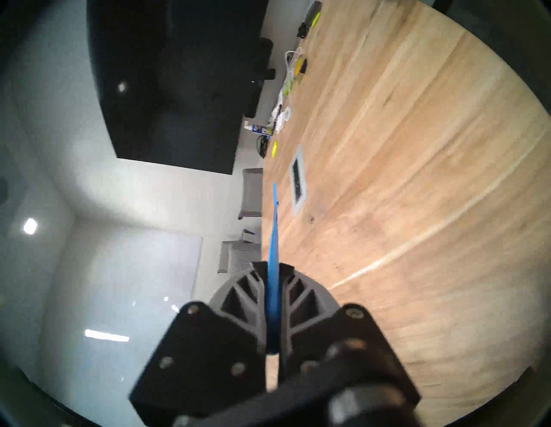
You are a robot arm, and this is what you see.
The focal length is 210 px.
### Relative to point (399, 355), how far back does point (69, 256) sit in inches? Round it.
about 78 inches

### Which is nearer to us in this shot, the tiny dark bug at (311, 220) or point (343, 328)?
point (343, 328)

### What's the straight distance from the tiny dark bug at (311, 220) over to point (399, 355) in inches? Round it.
about 14 inches

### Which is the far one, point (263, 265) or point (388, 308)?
point (388, 308)

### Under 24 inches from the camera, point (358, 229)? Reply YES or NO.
YES

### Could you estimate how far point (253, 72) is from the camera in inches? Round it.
about 42 inches

